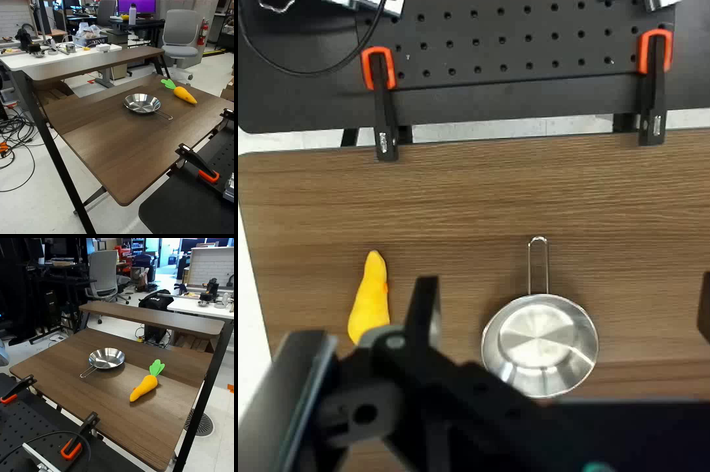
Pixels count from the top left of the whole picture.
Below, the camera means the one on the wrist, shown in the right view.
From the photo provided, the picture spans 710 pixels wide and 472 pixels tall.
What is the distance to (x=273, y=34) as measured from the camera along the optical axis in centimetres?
48.0

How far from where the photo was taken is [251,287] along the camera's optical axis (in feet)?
4.487

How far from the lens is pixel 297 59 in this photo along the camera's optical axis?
48.6cm

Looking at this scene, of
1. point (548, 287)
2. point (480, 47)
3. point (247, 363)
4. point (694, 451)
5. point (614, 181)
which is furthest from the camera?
point (247, 363)

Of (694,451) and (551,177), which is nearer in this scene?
(694,451)

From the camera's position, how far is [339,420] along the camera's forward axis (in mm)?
107

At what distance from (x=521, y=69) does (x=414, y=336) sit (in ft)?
1.346

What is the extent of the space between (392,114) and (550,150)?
0.169m

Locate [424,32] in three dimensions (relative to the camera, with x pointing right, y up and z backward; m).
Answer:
(-0.048, 0.198, -0.471)

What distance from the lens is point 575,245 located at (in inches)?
21.55

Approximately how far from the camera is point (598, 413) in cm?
9.1

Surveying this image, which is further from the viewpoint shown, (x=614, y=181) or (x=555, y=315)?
(x=555, y=315)

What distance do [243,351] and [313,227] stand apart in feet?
3.510

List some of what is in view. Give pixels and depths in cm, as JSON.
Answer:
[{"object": "table", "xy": [476, 203], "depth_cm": 53.5}, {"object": "pan", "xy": [540, 344], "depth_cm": 58.2}]

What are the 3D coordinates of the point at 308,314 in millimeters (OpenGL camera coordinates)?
(-199, -95, -589)

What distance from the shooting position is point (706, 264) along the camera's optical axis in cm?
54.9

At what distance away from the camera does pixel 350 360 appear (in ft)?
0.386

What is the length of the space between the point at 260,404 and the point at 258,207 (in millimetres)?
499
